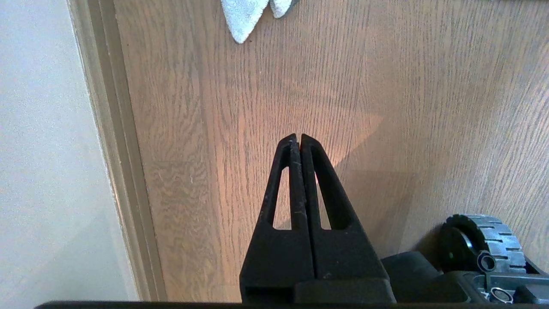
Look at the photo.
Query: Please report the distance between the lens and the point at (342, 26). Write numbers in words.
Result: forty-one centimetres
Query: How far is the point at (342, 26) away from the point at (444, 62)? Write numbers in words.
Result: seventeen centimetres
Query: Can you tell me whether the point at (444, 62) or the point at (209, 281) is closer to the camera?
Result: the point at (444, 62)
Query: How far does the camera sit from the point at (31, 249)? Write numbers in words.
Result: thirty-one centimetres
Query: Please tell me the depth of the point at (447, 268) as seen from the camera. Write numbers in words.
Result: forty-nine centimetres
Query: How far is the point at (209, 281) away from the point at (447, 268)? Write numbers in words.
Result: forty-seven centimetres
